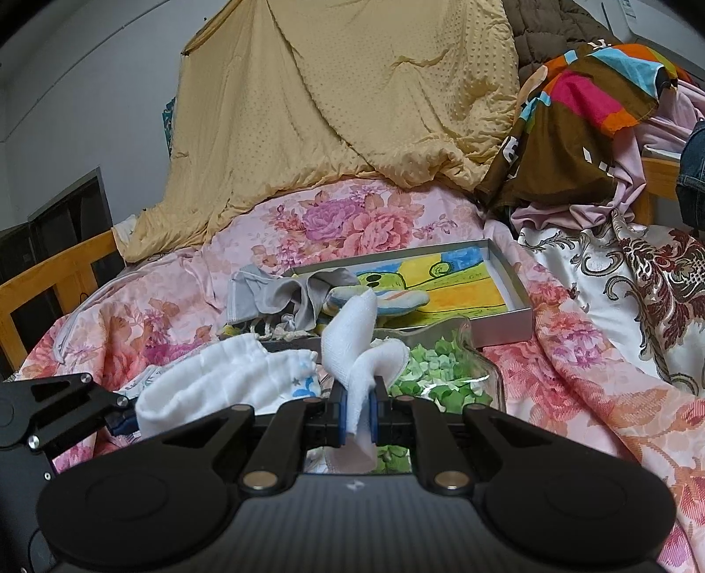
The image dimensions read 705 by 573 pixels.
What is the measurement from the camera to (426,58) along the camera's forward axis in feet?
2.53

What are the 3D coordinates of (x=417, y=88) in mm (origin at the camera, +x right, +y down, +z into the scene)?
(183, -650, 812)

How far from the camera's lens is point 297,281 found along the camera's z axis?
352mm

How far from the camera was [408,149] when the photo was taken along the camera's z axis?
641 mm

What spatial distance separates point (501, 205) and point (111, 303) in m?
0.70

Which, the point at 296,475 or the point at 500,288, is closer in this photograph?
the point at 296,475

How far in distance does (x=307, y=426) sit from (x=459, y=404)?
148 mm

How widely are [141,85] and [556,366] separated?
5.755 ft

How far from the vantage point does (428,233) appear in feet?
2.03

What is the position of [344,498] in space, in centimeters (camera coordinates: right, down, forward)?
(-0.2, 3.4, 5.1)

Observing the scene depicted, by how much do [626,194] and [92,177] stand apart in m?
2.04

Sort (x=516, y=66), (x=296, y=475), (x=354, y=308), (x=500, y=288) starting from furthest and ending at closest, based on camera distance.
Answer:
1. (x=516, y=66)
2. (x=500, y=288)
3. (x=354, y=308)
4. (x=296, y=475)

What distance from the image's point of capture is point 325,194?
0.73m

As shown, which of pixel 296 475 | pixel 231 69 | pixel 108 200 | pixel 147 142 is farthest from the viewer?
pixel 108 200

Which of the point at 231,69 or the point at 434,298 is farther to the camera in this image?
the point at 231,69

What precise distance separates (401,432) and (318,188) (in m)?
0.73

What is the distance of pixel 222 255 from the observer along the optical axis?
66.6 cm

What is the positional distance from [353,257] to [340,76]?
2.237ft

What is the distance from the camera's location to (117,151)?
113.8 centimetres

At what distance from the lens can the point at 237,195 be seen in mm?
788

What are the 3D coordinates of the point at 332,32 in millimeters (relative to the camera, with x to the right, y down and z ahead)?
(-84, -929, 820)

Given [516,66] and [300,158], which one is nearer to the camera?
[516,66]

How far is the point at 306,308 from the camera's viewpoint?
35.0 cm
